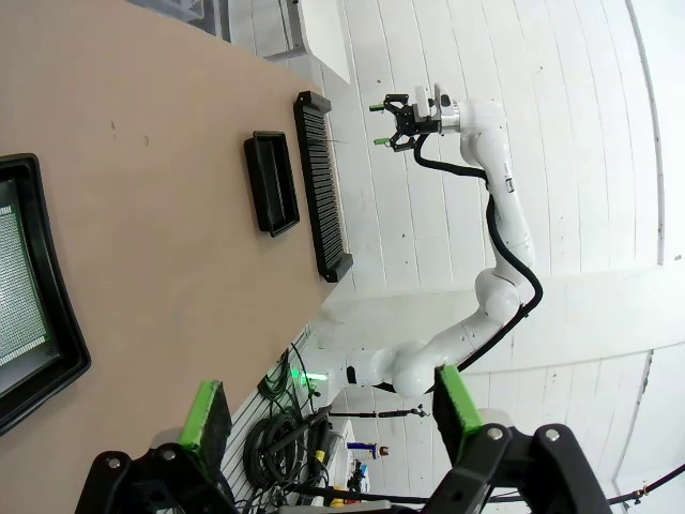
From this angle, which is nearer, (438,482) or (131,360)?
(131,360)

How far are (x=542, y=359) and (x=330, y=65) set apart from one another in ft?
6.326

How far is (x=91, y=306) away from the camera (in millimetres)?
322

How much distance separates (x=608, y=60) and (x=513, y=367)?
6.274 ft

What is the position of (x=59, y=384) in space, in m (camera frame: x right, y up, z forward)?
(-0.229, -0.100, 0.244)

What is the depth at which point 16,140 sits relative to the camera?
23.6 centimetres

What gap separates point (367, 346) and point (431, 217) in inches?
32.83

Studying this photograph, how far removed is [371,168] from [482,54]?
35.85 inches

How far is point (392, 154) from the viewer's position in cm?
204.7

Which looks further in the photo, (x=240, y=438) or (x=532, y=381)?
(x=532, y=381)

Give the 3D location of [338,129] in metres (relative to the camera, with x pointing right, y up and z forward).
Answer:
(-0.016, 0.745, 2.088)

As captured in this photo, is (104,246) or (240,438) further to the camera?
(240,438)

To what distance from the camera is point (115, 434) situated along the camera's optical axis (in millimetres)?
322

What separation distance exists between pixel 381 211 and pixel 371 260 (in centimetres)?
28.5

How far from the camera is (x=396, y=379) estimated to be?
1.070 meters

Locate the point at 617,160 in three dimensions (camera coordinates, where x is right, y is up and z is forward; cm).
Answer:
(155.3, 57.5, 174.4)

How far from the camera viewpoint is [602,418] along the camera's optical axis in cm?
205.3

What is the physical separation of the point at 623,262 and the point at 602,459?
149.8cm

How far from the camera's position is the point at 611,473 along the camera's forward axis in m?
2.119

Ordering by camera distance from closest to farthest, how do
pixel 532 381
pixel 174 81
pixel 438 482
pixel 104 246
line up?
pixel 104 246
pixel 174 81
pixel 532 381
pixel 438 482

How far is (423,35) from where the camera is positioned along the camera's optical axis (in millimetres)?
1870

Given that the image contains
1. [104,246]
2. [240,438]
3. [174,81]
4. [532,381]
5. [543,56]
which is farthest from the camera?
[532,381]

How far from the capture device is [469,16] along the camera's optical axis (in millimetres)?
1781
